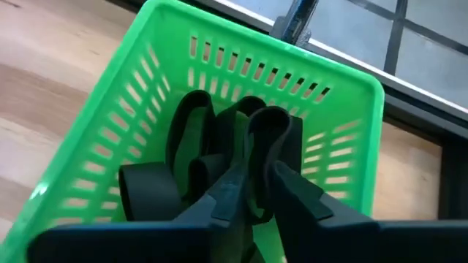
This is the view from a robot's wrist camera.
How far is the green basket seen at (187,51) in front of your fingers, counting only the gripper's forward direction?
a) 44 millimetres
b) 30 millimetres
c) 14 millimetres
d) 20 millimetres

b)

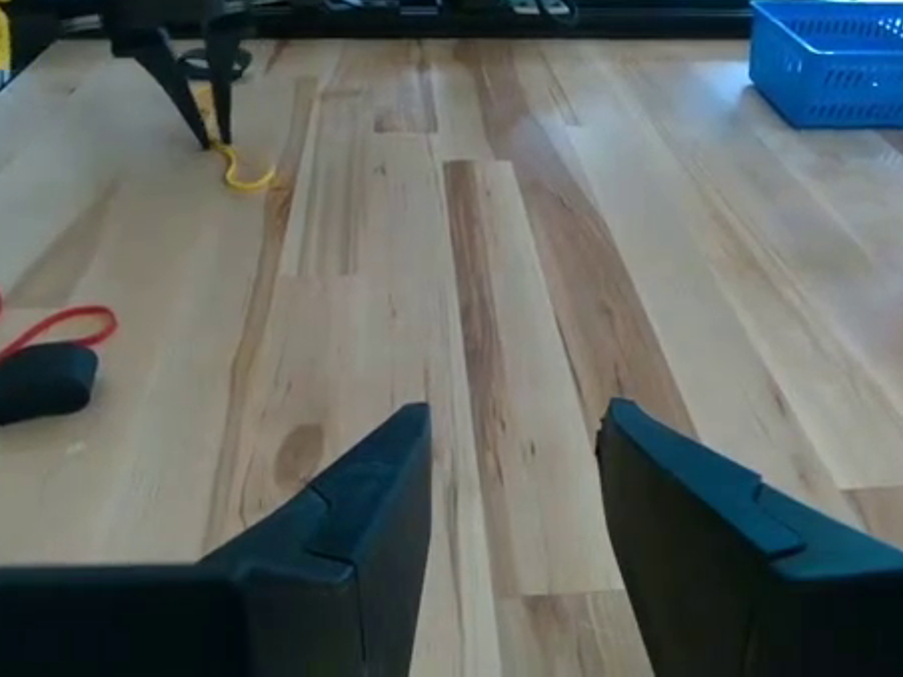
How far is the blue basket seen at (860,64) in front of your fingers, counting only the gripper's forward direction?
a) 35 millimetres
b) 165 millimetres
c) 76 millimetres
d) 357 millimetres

d)

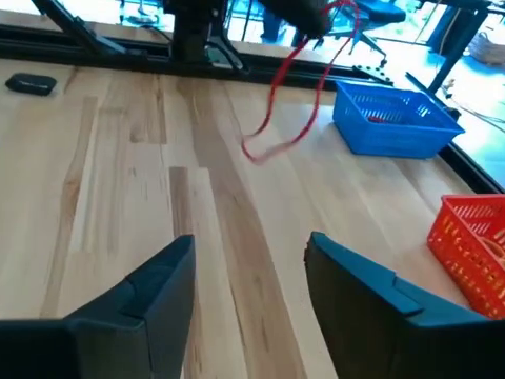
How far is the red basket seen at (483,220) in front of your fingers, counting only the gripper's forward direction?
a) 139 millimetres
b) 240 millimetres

b)

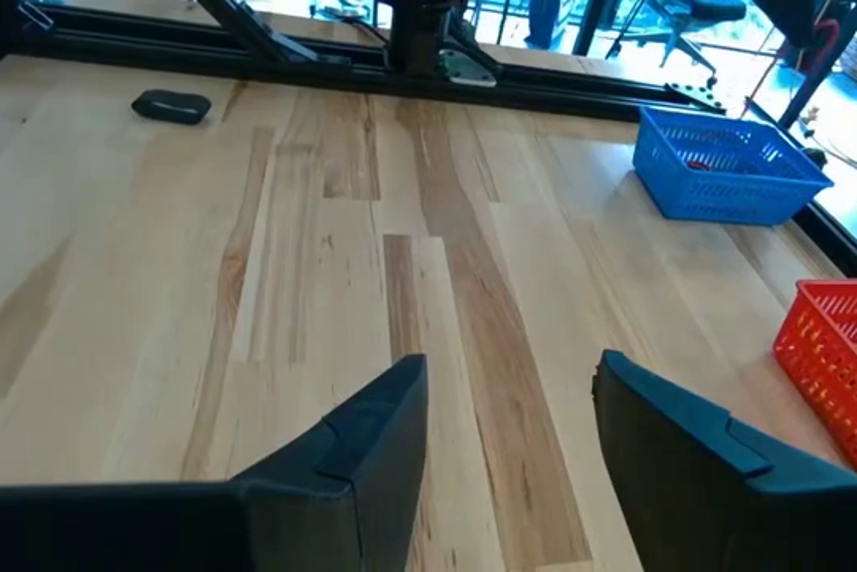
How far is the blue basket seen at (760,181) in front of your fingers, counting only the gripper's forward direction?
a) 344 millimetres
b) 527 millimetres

a)

